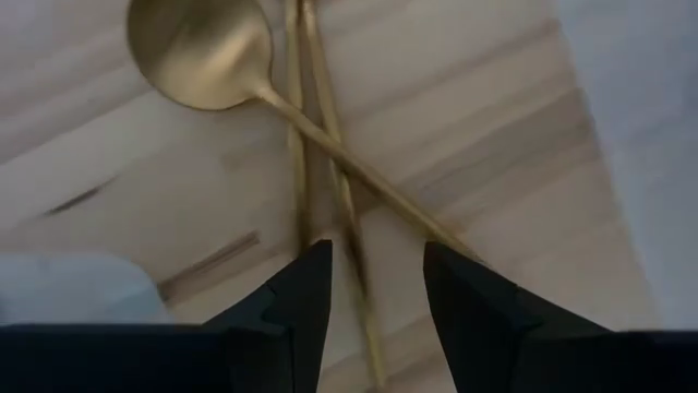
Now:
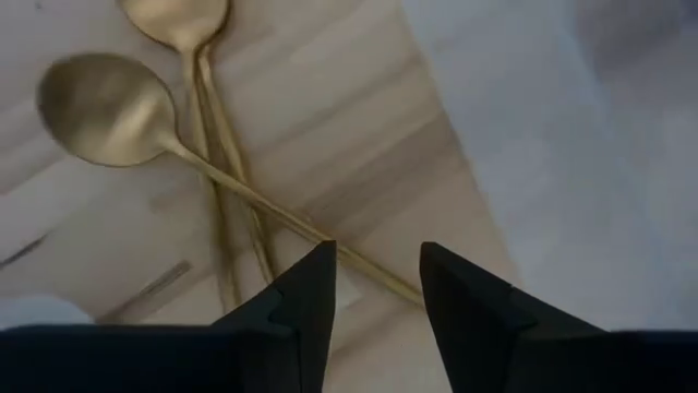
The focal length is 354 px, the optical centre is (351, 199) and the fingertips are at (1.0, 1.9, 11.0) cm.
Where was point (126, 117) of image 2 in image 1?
[217, 51]
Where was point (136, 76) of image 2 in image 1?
[235, 3]
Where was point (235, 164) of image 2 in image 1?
[330, 125]
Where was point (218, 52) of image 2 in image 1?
out of view
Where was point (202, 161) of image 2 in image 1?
[293, 108]
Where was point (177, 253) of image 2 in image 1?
[248, 223]
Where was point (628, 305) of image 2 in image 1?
out of view
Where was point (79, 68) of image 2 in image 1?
out of view
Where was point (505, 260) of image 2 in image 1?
[632, 273]
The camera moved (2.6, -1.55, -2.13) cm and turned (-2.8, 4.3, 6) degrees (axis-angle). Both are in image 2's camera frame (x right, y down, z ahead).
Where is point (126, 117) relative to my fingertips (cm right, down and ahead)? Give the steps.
Match in image 1: (217, 51)
Lens distortion: small
With the camera's turn undone = (217, 51) rotated by (2.8, -4.3, -6) degrees = (166, 42)
Disparity in y = 42 - 117 = -75 px
Pixels from centre = 42 - 199 = -157 px
Depth = (focal length * move down - pixels from centre * move ahead) / disparity = (354 * (-1.55) - (-157) * (-2.13)) / (-75) = (-548.7 - 334.41) / (-75) = -883.11 / (-75) = 11.8 cm
Right of the camera = (x - centre x) * depth / focal length = (126 - 351) * 11.8 / 354 = -7.5 cm
Down from the camera = (y - centre y) * depth / focal length = (117 - 199) * 11.8 / 354 = -2.7 cm
Offset = (right, down, depth) - fingertips = (-7.5, -2.7, 11.8) - (1.0, 1.9, 11.0) = (-8.5, -4.6, 0.8) cm
Would the fingertips close on that exact spot? no
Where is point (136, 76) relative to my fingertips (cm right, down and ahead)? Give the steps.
Match in image 1: (235, 3)
Lens distortion: small
With the camera's turn undone = (235, 3) rotated by (2.8, -4.3, -6) degrees = (179, -11)
Disparity in y = -11 - 76 = -87 px
Pixels from centre = -11 - 199 = -210 px
Depth = (focal length * move down - pixels from centre * move ahead) / disparity = (354 * (-1.55) - (-210) * (-2.13)) / (-87) = (-548.7 - 447.3) / (-87) = -996 / (-87) = 11.4 cm
Right of the camera = (x - centre x) * depth / focal length = (136 - 351) * 11.4 / 354 = -6.9 cm
Down from the camera = (y - centre y) * depth / focal length = (76 - 199) * 11.4 / 354 = -4.0 cm
Offset = (right, down, depth) - fingertips = (-6.9, -4.0, 11.4) - (1.0, 1.9, 11.0) = (-7.9, -5.9, 0.4) cm
Would the fingertips close on that exact spot? no
